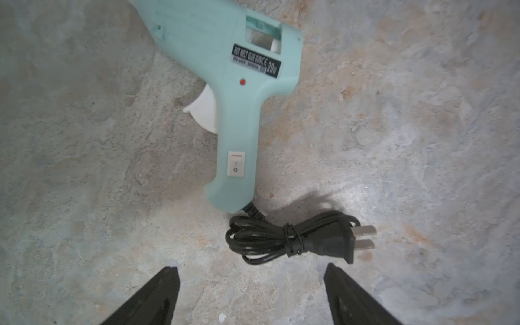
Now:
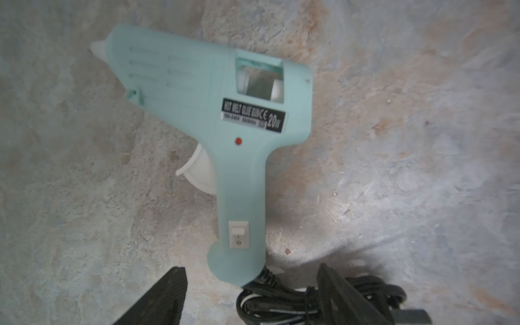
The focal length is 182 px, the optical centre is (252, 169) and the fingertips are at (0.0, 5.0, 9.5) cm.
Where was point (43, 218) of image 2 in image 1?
[26, 158]
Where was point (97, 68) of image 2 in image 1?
[112, 11]
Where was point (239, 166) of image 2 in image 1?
[241, 103]
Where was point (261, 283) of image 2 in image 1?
[248, 217]
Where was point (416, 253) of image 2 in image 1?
[368, 196]
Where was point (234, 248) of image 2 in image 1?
[231, 175]
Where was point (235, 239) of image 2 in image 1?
[233, 166]
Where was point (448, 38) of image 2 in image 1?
[392, 32]
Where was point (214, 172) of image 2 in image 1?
[219, 109]
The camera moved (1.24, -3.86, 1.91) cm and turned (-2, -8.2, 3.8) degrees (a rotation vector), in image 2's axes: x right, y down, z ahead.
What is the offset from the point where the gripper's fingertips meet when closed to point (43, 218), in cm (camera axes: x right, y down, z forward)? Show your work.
In image 1: (26, 158)
Lens distortion: small
Corrected for the turn = (26, 158) rotated by (2, 8.2, -3.8) degrees = (82, 166)
Shift in y = 166 - 218 = -52 px
Pixels from centre = 166 - 169 = -3 px
Depth = (focal length * move down - pixels from centre * move ahead) / shift = (182 * (-3.86) - (-3) * 1.91) / (-52) = (-702.52 - (-5.73)) / (-52) = -696.79 / (-52) = 13.4 cm
Right of the camera ~ -15.5 cm
Down from the camera ~ 3.3 cm
From the fingertips = (right, down, depth) - fingertips = (-15.5, 3.3, 13.4) - (0.0, 5.0, 9.5) = (-15.5, -1.7, 3.9) cm
Would the fingertips close on that exact spot? no
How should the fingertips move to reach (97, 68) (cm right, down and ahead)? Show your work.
In image 1: (112, 11)
Lens distortion: small, but non-square pixels can throw off triangulation
Depth ~ 10.8 cm
Right of the camera ~ -9.2 cm
Down from the camera ~ -5.7 cm
From the fingertips = (right, down, depth) - fingertips = (-9.2, -5.7, 10.8) - (0.0, 5.0, 9.5) = (-9.2, -10.7, 1.3) cm
Would the fingertips close on that exact spot? no
